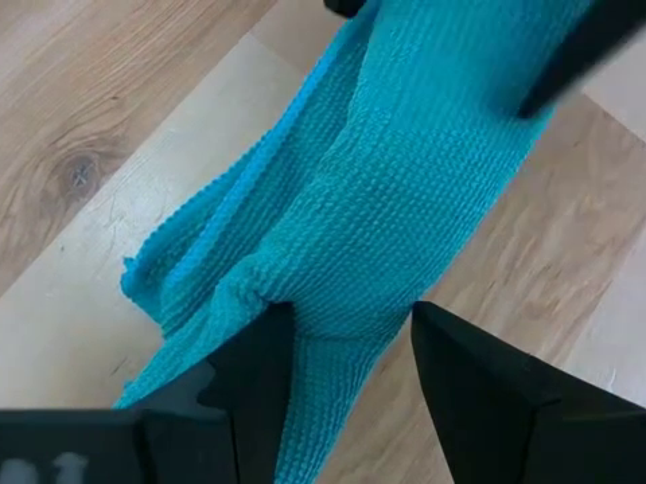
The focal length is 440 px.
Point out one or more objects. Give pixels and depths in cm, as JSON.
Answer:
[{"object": "teal towel", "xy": [385, 202], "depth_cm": 9.2}]

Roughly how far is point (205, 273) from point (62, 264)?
0.04m

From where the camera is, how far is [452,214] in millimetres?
97

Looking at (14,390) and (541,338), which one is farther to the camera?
(541,338)

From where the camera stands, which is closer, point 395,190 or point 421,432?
point 395,190

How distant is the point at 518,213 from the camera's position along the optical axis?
0.440ft

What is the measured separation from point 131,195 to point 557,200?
12.6 cm

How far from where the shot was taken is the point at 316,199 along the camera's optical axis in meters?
0.09

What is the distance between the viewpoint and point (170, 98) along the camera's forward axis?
11.7 cm

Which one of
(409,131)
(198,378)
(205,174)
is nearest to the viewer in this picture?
(198,378)

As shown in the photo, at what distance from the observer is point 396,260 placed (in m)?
0.10

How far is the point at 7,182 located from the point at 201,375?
0.268 feet

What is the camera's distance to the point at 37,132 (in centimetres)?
11.0

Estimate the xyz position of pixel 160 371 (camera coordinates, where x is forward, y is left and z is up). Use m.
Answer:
(0.097, 0.037, -0.029)

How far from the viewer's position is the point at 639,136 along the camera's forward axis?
146 mm

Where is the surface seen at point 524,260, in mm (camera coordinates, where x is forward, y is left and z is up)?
(132, -60, -5)

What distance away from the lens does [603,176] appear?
14.1cm

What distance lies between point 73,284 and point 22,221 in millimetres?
21
